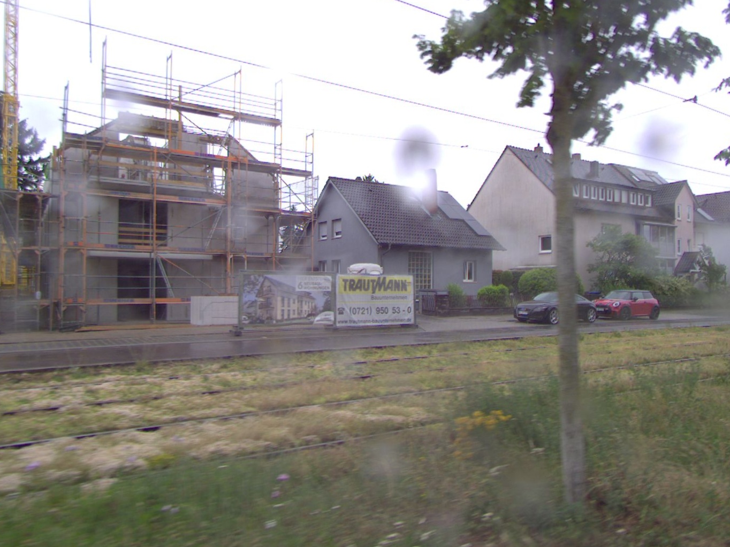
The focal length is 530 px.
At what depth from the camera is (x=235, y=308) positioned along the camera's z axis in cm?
1960

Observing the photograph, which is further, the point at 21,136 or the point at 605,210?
the point at 21,136

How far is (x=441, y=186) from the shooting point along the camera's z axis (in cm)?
3831

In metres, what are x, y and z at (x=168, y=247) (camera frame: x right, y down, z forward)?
(-8.05, -1.00, 20.95)

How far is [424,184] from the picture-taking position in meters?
34.3

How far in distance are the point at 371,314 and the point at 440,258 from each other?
1394 centimetres

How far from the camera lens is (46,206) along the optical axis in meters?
20.8

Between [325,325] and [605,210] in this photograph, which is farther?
[605,210]

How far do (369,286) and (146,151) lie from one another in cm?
1120

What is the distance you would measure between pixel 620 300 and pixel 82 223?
2390 centimetres

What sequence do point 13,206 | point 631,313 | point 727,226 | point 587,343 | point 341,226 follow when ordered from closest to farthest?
point 587,343 → point 13,206 → point 631,313 → point 341,226 → point 727,226

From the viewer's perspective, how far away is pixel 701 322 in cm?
2069

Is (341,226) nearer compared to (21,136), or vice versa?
(341,226)

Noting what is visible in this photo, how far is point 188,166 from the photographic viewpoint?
2384 cm

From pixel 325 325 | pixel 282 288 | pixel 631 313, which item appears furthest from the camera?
pixel 631 313

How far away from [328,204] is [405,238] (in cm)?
659

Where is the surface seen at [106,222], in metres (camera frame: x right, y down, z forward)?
(-11.05, -2.12, 21.76)

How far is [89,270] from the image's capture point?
21.4 m

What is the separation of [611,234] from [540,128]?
37175mm

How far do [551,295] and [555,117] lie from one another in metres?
1.01

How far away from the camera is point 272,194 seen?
1035 inches

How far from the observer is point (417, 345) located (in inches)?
498

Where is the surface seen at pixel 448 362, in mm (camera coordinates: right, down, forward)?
(1563, 1628, 10166)
